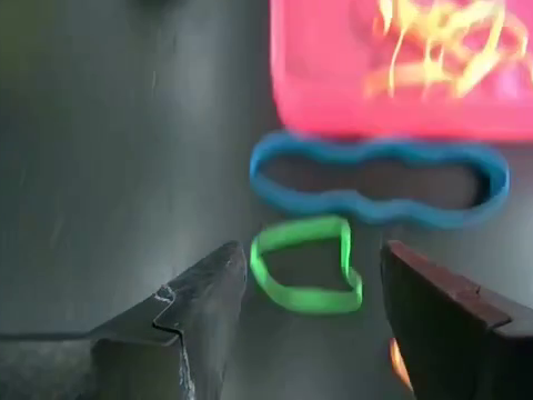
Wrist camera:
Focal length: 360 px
Only counting the approach direction, the pink basket seen at column 321, row 28 is forward of the fingertip plane by 17.5 centimetres.
You point straight at the pink basket seen at column 321, row 28 after moving 1.5 centimetres to the right and 7.7 centimetres up.
